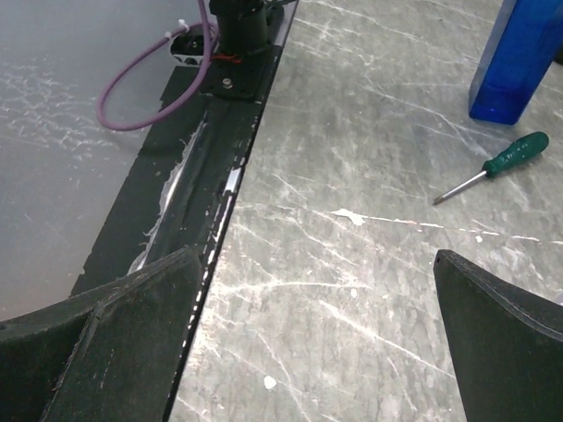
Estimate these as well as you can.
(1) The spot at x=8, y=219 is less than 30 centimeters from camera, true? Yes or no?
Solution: no
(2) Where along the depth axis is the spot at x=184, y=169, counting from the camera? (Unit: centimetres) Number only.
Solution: 45.4
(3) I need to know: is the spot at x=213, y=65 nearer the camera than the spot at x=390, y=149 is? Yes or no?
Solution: no
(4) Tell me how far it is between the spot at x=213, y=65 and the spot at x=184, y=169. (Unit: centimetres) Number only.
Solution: 16.6
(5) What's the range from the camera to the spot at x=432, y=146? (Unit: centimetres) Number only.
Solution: 45.4
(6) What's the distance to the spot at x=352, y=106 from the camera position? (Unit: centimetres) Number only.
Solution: 49.6
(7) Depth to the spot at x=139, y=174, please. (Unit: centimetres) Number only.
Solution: 45.3
